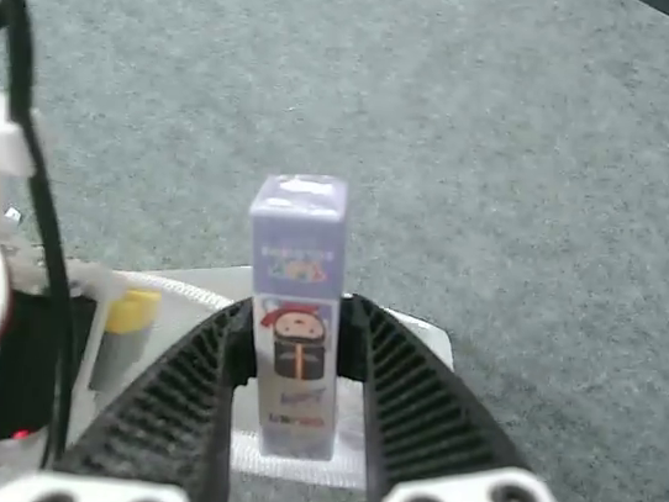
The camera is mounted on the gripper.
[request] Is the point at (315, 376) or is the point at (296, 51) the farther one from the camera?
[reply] The point at (296, 51)
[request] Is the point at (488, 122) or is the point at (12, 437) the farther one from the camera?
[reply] The point at (488, 122)
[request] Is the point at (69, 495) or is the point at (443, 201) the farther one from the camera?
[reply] The point at (443, 201)
